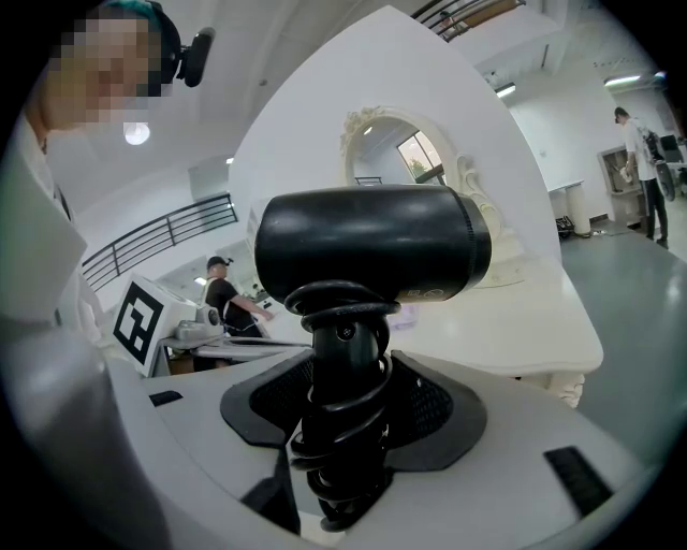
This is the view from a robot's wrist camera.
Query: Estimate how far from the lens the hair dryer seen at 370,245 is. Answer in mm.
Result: Roughly 86 mm from the viewpoint.
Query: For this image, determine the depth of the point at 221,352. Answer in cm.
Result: Depth: 10.3 cm.
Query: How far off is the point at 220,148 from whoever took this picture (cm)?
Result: I'd estimate 238.5 cm.
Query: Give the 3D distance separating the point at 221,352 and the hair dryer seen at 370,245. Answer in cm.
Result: I'd say 14.1 cm.
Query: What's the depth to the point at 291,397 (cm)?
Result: Roughly 7.5 cm.
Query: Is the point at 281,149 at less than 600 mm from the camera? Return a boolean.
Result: False
